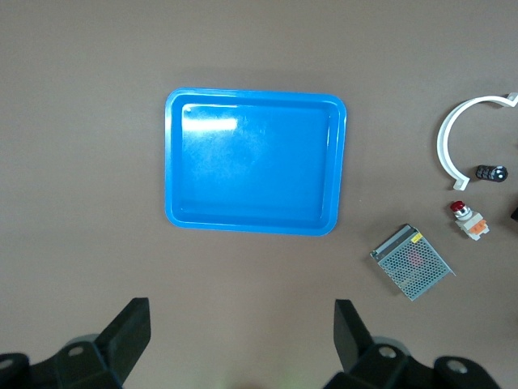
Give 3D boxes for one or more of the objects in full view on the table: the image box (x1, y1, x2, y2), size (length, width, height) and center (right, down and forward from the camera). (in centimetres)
metal power supply: [371, 224, 455, 301], [12.4, 9.9, 3.9], [30.0, 13.3, 62.2] cm
blue plastic tray: [165, 88, 346, 236], [33.1, 26.2, 3.0], [-1.1, -6.0, 60.5] cm

